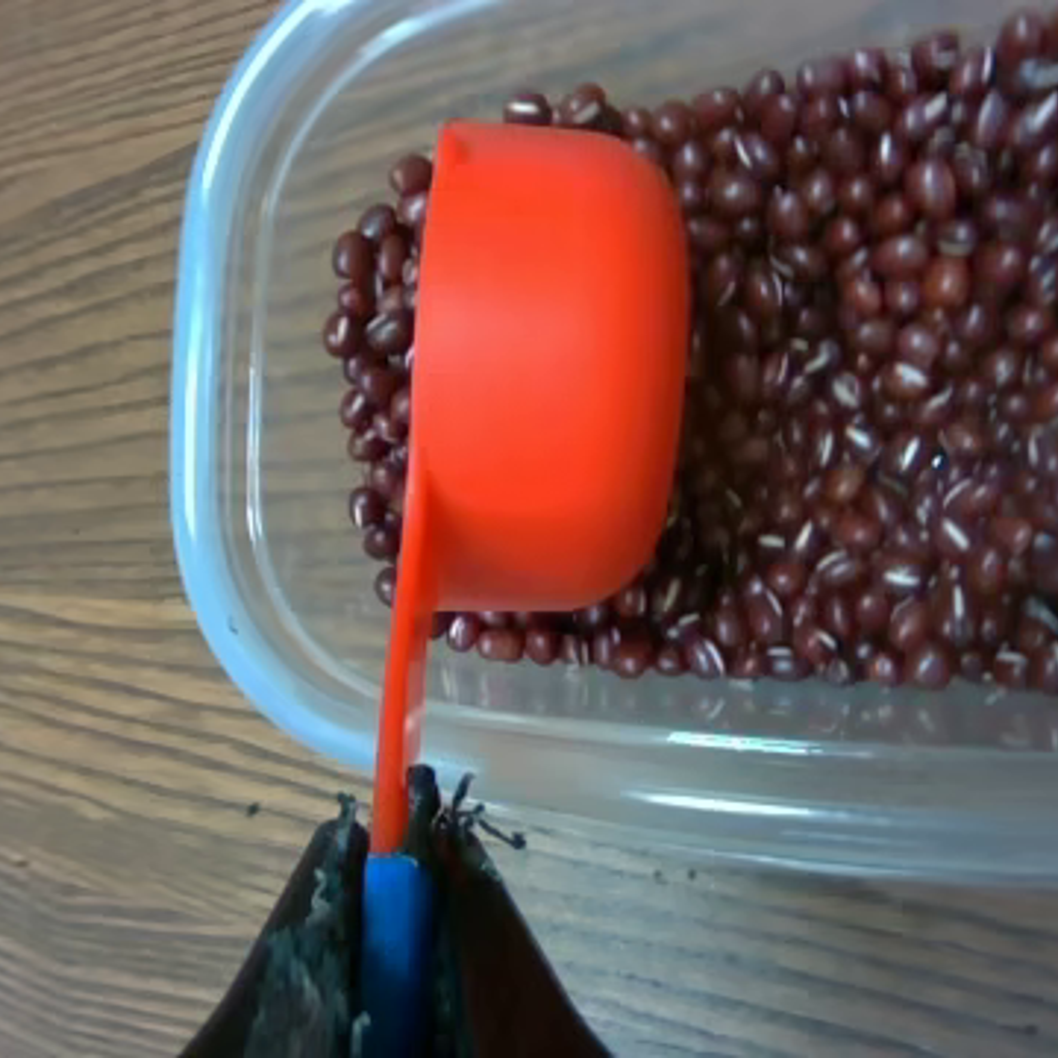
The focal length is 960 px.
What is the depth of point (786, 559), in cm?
14.5
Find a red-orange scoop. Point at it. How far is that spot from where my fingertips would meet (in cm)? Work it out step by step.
Where the fingertips would meet: at (422, 875), depth ≈ 9.5 cm
Red-orange scoop: at (553, 260), depth ≈ 9.9 cm
Ahead = object depth − fingertip depth = 9.9 − 9.5 = 0.4 cm
Right of the fingertips ≈ 1.4 cm
Down from the fingertips ≈ -6.2 cm
Straight-line distance = √(ahead² + right² + down²) = √(0.4² + 1.4² + (-6.2)²) = 6.4 cm
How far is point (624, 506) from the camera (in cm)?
10.4
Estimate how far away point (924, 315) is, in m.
0.140
